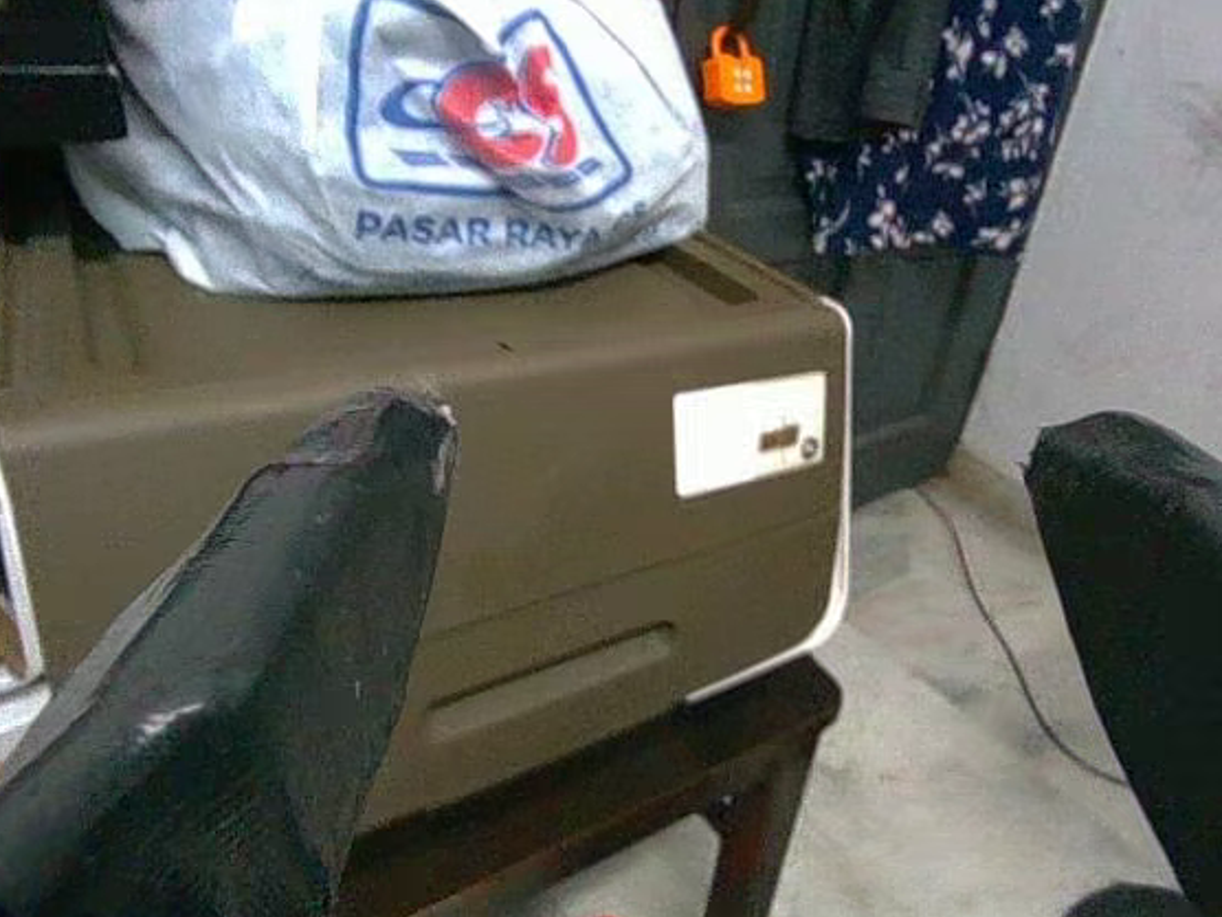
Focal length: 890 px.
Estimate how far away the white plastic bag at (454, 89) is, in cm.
45.4
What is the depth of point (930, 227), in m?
1.19
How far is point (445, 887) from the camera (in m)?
0.46
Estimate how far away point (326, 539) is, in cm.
6.7
